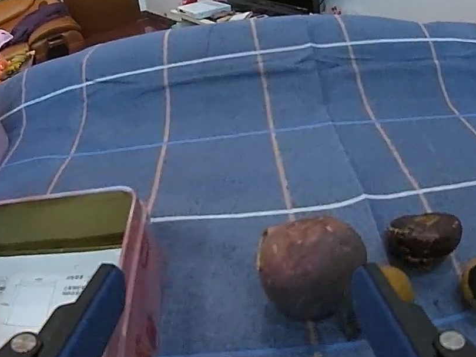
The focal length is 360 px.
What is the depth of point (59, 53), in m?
2.684
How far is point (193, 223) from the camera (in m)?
0.218
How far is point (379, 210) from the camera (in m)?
0.207
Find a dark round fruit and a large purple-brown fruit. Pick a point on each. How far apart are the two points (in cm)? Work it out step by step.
Dark round fruit: pixel (416, 240), depth ≈ 16.1 cm
Large purple-brown fruit: pixel (308, 261), depth ≈ 14.0 cm
Difference across the image ≈ 6.0 cm
Depth difference = 16.1 − 14.0 = 2.1 cm
Distance = √(difference across the image² + depth difference²) = √(6.0² + 2.1²) = 6.4 cm
